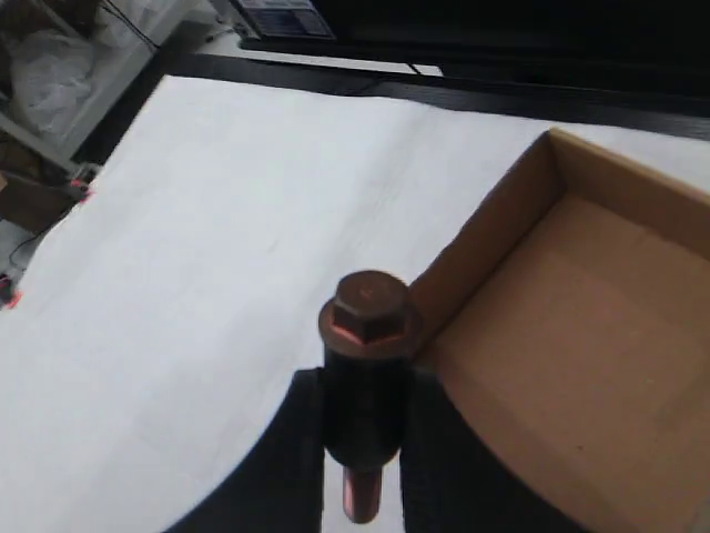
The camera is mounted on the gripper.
sensor-to-pixel 298,342 distance: 36.3 cm.
sensor-to-pixel 104,82 distance: 228.7 cm.
sensor-to-pixel 411,106 distance: 42.4 cm.
sensor-to-pixel 507,416 distance: 27.0 cm.
